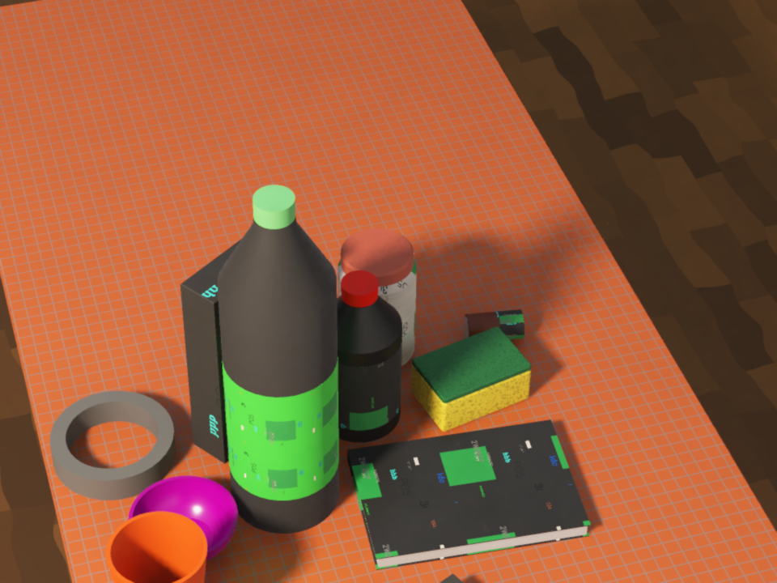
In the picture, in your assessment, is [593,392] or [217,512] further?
[593,392]

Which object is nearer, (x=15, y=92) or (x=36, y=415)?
(x=36, y=415)

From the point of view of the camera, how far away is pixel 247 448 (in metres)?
1.482

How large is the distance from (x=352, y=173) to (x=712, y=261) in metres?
1.132

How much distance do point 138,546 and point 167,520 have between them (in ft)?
0.104

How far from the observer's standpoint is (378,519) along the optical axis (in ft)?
5.022

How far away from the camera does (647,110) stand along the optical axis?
315.6 cm

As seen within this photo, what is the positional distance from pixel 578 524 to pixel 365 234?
1.006ft

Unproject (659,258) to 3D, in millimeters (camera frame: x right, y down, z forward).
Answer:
(406, -49, 2883)

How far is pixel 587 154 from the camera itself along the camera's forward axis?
3.069 meters

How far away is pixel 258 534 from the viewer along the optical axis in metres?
1.537

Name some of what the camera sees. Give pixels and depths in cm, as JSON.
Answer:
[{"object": "sponge", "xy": [470, 378], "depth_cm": 161.2}]

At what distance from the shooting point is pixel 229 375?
1446mm

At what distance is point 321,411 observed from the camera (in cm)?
146.3

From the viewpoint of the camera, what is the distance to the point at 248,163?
1887mm

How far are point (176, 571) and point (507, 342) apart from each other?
366mm

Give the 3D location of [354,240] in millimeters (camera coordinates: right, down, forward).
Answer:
(-29, -43, 1625)

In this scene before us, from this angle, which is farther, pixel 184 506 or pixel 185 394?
pixel 185 394
